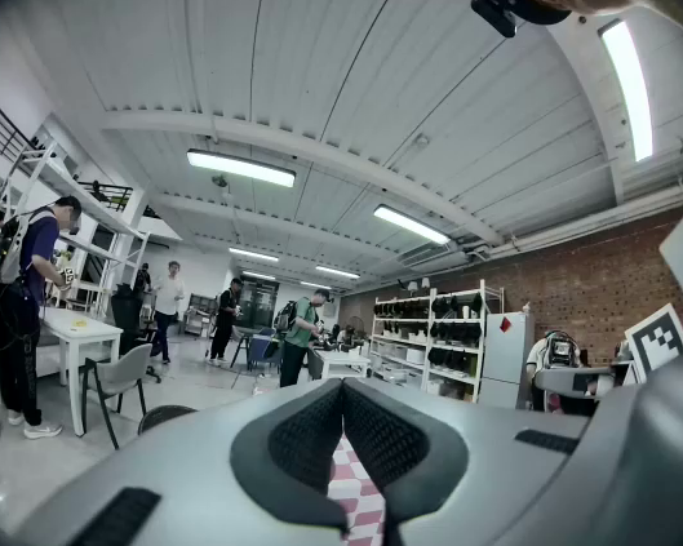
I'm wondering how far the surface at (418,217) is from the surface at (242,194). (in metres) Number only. 2.771
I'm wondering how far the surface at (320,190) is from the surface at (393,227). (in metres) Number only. 1.395
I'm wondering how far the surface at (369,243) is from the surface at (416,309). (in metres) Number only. 1.650
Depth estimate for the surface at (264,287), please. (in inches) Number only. 207.2
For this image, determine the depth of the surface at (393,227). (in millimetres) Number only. 3248
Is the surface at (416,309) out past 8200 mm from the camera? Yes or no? no
